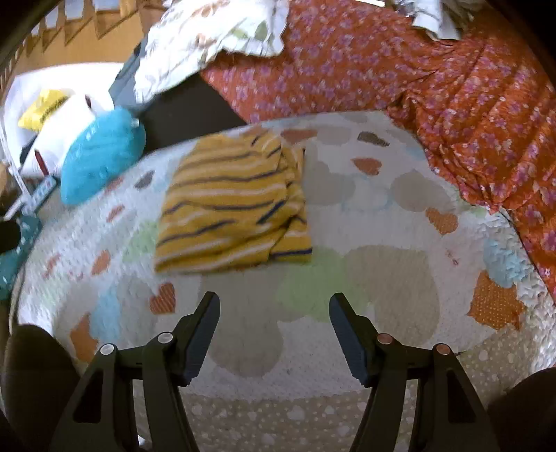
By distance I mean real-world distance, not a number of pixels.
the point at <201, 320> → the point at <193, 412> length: 147 millimeters
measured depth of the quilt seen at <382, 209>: 278 millimeters
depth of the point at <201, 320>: 89 millimeters
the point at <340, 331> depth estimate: 93 millimeters
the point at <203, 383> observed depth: 161 millimeters
